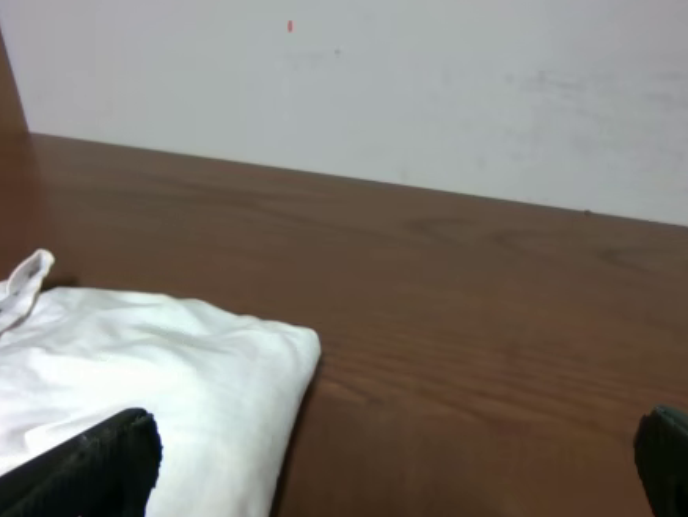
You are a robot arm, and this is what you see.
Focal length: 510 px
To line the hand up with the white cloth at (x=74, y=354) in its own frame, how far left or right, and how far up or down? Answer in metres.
0.184 left; 0.105 down
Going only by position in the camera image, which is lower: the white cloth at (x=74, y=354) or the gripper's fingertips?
the gripper's fingertips
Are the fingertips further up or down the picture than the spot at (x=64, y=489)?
up
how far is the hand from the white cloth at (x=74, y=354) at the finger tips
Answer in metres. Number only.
0.266
